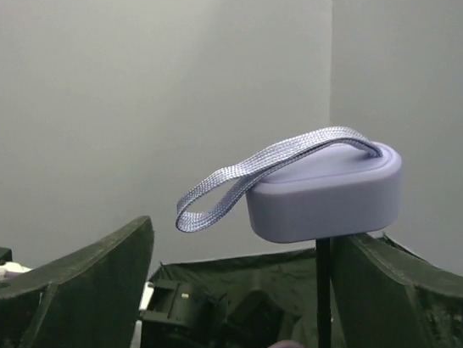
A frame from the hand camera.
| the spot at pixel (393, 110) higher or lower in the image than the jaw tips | Higher. |
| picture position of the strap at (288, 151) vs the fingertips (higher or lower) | Higher. |
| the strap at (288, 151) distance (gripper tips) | 0.05 m. |
